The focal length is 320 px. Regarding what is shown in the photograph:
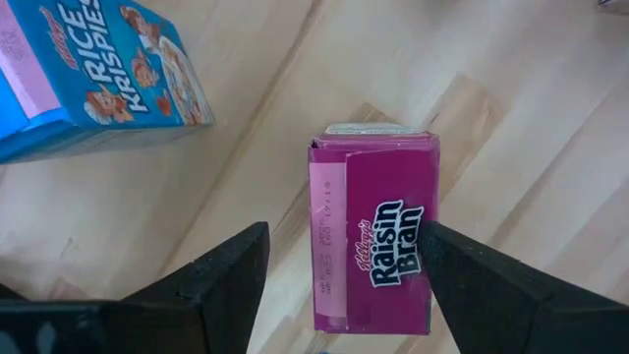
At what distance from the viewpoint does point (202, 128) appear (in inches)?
8.87

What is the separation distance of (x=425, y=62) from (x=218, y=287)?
0.637 ft

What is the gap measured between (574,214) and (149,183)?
0.305 m

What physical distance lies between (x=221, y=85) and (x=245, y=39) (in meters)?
0.034

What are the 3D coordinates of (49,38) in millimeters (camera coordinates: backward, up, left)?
(-110, 49, 93)

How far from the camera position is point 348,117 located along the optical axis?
0.217 metres

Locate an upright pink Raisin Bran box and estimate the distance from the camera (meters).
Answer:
[378, 231], 0.102 meters

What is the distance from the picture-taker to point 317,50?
0.688 feet

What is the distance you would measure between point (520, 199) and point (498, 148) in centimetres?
3.9

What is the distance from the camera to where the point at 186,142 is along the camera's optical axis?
0.228 metres

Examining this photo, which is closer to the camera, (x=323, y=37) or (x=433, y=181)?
(x=433, y=181)

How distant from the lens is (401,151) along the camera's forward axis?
0.098 meters

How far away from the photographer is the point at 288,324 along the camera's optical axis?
252mm

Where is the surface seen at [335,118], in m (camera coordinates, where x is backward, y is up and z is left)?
(-0.217, 0.042, -0.012)

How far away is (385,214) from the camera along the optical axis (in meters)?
0.101

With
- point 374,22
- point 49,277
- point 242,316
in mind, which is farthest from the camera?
point 49,277

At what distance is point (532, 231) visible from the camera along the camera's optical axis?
0.223 m

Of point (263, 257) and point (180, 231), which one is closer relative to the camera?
point (263, 257)
